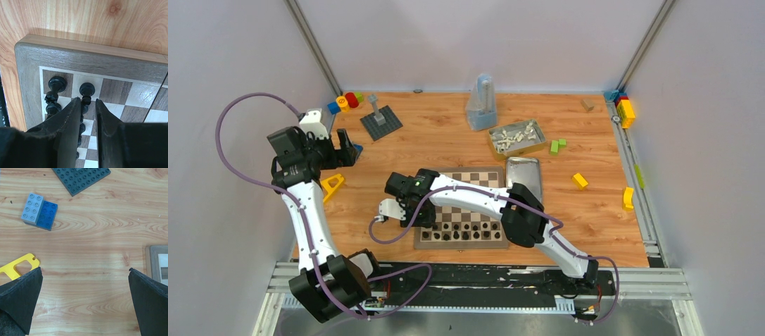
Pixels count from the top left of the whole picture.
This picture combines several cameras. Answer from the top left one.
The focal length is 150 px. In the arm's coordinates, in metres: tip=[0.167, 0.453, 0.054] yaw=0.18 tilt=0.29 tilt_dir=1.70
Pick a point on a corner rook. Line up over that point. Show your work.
Corner rook: pixel (56, 84)
Where the gripper would land: (87, 101)
Offset right in the picture ≈ -0.029 m
Offset up in the picture ≈ 0.016 m
Picture right, in the arm's axes = (cos(yaw), sin(yaw)) = (cos(0.18), sin(0.18)) = (0.984, 0.179)
Picture up, in the arm's axes = (-sin(yaw), cos(yaw)) = (-0.179, 0.984)
Move = offset right × picture right + offset up × picture up = -0.029 × (0.984, 0.179) + 0.016 × (-0.179, 0.984) = (-0.031, 0.011) m
New position = tip + move = (0.167, 0.453) + (-0.031, 0.011) = (0.136, 0.464) m
Distance to move = √((-0.031)² + 0.011²) = 0.033 m
Already lined up (within 0.02 m)? 0.033 ≥ 0.02, so no
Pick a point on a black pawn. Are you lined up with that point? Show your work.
Black pawn: pixel (86, 91)
Where the gripper would land: (87, 101)
Offset right in the picture ≈ 0.000 m
Offset up in the picture ≈ 0.006 m
Picture right, in the arm's axes = (cos(yaw), sin(yaw)) = (cos(0.18), sin(0.18)) = (0.984, 0.179)
Picture up, in the arm's axes = (-sin(yaw), cos(yaw)) = (-0.179, 0.984)
Move = offset right × picture right + offset up × picture up = 0.000 × (0.984, 0.179) + 0.006 × (-0.179, 0.984) = (-0.001, 0.006) m
New position = tip + move = (0.167, 0.453) + (-0.001, 0.006) = (0.166, 0.459) m
Distance to move = √((-0.001)² + 0.006²) = 0.006 m
Lined up (within 0.02 m)? 0.006 < 0.02, so yes
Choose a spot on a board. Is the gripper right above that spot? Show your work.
Board: pixel (93, 61)
Where the gripper would land: (87, 101)
Offset right in the picture ≈ 0.007 m
Offset up in the picture ≈ 0.037 m
Picture right, in the arm's axes = (cos(yaw), sin(yaw)) = (cos(0.18), sin(0.18)) = (0.984, 0.179)
Picture up, in the arm's axes = (-sin(yaw), cos(yaw)) = (-0.179, 0.984)
Move = offset right × picture right + offset up × picture up = 0.007 × (0.984, 0.179) + 0.037 × (-0.179, 0.984) = (0.000, 0.038) m
New position = tip + move = (0.167, 0.453) + (0.000, 0.038) = (0.167, 0.491) m
Distance to move = √(0.000² + 0.038²) = 0.038 m
Lined up (within 0.02 m)? 0.038 ≥ 0.02, so no
